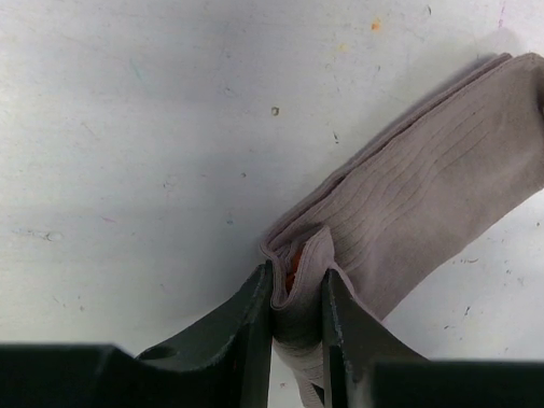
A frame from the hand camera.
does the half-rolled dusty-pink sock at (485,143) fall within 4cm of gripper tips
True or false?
false
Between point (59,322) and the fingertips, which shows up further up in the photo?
the fingertips
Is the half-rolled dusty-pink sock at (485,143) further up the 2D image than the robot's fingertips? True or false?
true
